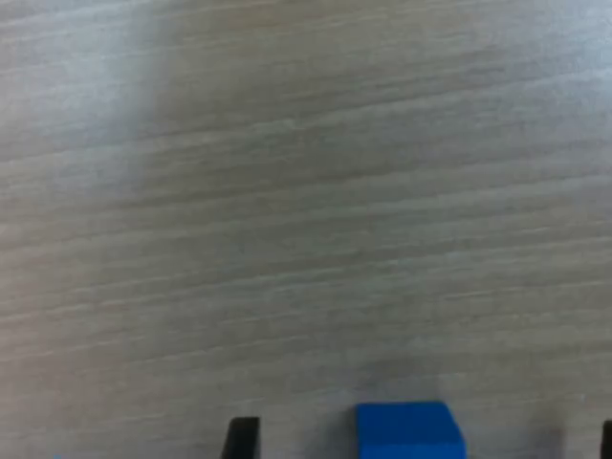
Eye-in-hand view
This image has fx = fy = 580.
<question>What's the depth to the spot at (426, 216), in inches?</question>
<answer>6.3 inches</answer>
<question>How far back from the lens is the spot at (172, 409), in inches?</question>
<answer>6.6 inches</answer>
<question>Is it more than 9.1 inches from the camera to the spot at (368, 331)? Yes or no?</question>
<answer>no</answer>
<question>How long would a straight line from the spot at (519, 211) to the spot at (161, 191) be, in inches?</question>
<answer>3.8 inches</answer>
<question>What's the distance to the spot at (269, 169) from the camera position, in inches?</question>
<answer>6.3 inches</answer>
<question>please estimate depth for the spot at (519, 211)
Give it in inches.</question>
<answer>6.2 inches</answer>
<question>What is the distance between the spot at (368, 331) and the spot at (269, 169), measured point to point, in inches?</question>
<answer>2.1 inches</answer>
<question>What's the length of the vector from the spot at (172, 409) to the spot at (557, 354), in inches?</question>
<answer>4.3 inches</answer>
